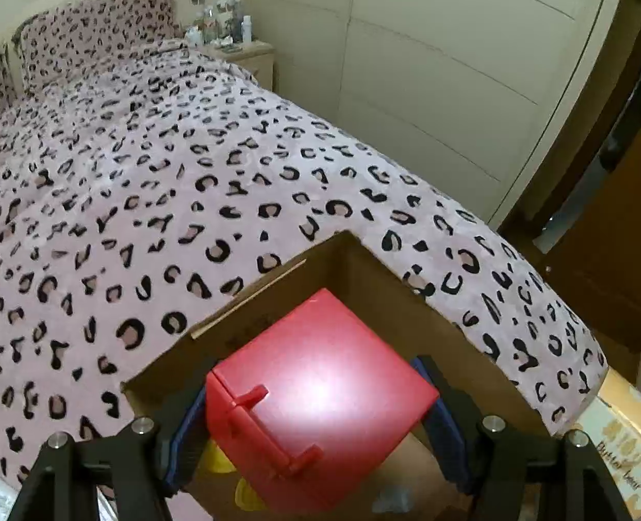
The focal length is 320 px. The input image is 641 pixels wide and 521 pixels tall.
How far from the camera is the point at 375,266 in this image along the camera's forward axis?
6.79 inches

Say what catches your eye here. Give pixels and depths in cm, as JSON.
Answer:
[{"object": "open cardboard box", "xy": [389, 303], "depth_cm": 18.3}, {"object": "bed", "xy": [121, 190], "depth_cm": 43.0}]

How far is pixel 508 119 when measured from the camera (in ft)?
2.420

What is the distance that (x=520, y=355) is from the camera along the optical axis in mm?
337

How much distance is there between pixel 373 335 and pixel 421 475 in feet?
0.843

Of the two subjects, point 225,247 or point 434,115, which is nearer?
point 225,247

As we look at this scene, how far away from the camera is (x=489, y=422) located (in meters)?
0.070

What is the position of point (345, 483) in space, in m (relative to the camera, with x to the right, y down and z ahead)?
(0.006, 0.055, 0.064)

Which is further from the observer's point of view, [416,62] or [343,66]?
[343,66]

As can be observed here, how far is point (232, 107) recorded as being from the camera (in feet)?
1.989

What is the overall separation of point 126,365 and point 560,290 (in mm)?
1270

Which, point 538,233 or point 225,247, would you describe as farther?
point 538,233

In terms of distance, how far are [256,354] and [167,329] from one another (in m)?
0.264

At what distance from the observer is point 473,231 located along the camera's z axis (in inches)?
17.09

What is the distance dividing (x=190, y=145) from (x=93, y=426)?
47.4 centimetres

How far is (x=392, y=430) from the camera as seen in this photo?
7.2 cm

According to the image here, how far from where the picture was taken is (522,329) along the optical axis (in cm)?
35.8

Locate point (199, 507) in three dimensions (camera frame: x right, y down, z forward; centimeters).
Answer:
(-11.0, 22.0, 20.5)
